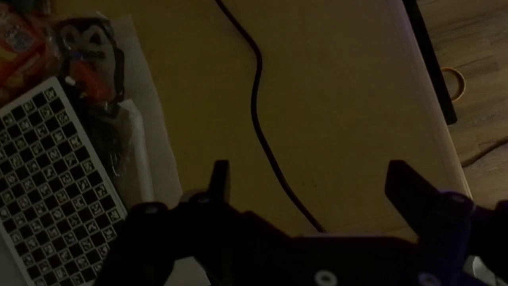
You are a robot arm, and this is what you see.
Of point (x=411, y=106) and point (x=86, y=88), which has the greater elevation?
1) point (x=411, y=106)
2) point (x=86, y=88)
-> 2
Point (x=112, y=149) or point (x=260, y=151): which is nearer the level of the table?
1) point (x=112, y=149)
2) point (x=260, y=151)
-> 2
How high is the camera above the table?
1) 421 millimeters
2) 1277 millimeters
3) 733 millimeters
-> 1
